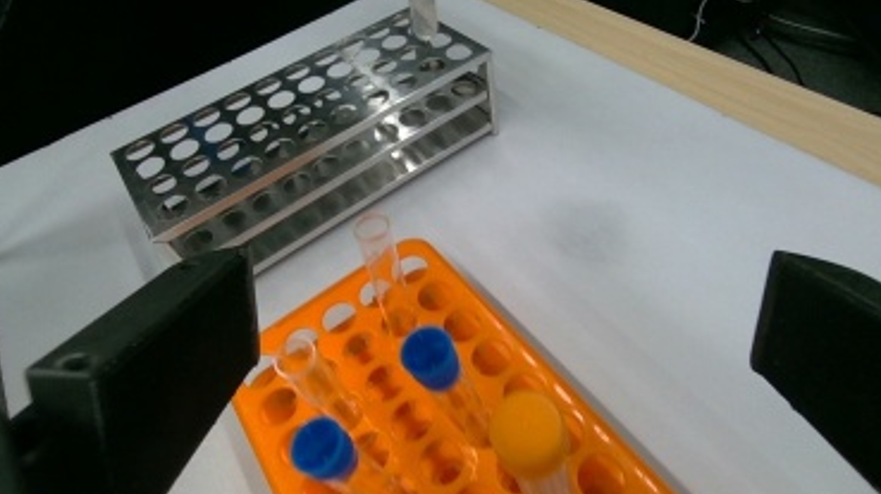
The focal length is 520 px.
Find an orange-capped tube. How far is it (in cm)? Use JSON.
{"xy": [526, 421], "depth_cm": 13.7}
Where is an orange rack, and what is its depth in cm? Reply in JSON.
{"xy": [407, 435], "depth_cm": 22.4}
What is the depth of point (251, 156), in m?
0.317
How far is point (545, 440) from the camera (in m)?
0.133
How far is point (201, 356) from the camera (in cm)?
7.5
